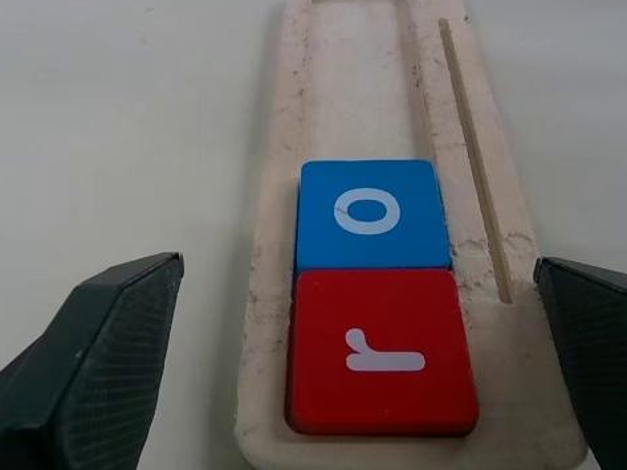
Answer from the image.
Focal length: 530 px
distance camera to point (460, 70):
15.3 cm.
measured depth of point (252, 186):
14.2 cm.
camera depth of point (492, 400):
9.0 cm.
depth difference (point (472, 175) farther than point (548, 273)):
3.9 cm.
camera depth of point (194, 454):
9.8 cm.
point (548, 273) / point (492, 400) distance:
2.4 cm.
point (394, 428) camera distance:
8.3 cm.
